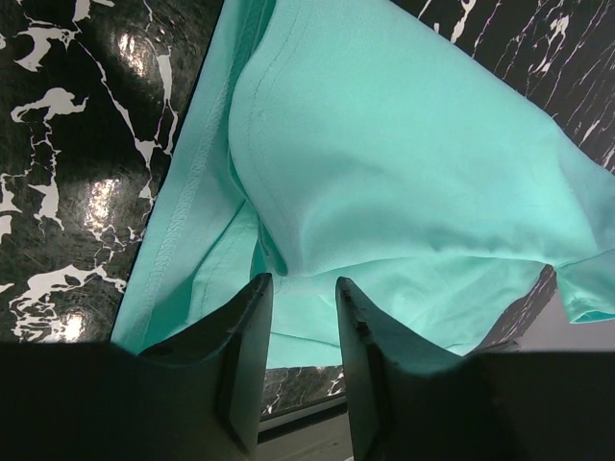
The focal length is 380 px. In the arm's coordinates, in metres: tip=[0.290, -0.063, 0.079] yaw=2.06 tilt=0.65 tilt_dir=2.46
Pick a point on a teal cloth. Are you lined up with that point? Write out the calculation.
Teal cloth: at (349, 148)
Going straight down, the gripper lands at: (229, 205)
Gap right in the picture ≈ 0.073 m
Gap up in the picture ≈ 0.016 m
Picture right, in the arm's axes = (cos(yaw), sin(yaw)) = (cos(2.06), sin(2.06)) = (-0.470, 0.883)
Picture up, in the arm's axes = (-sin(yaw), cos(yaw)) = (-0.883, -0.470)
Move = gap right · picture right + gap up · picture up = 0.073 · (-0.470, 0.883) + 0.016 · (-0.883, -0.470) = (-0.048, 0.057) m
Goal = tip + move = (0.290, -0.063) + (-0.048, 0.057) = (0.242, -0.006) m
Distance to move = √((-0.048)² + 0.057²) = 0.075 m
Lined up (within 0.02 m)? 0.075 ≥ 0.02, so no
